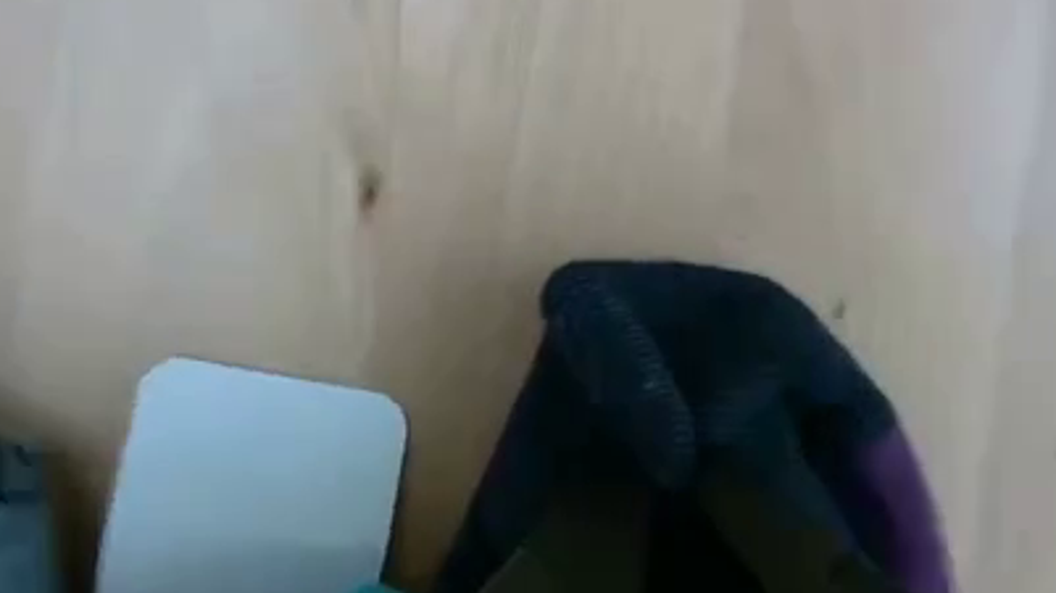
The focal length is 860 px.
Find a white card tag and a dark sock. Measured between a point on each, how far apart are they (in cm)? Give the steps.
White card tag: pixel (248, 502), depth ≈ 11.6 cm
Dark sock: pixel (612, 370), depth ≈ 9.8 cm
Gap across the image ≈ 5.2 cm
Depth gap = 11.6 - 9.8 = 1.8 cm
Total distance = sqrt(gap across the image^2 + depth gap^2) = sqrt(5.2^2 + 1.8^2) = 5.5 cm
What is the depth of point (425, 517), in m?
0.122
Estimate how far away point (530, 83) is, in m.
0.116
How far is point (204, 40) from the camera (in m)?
0.109
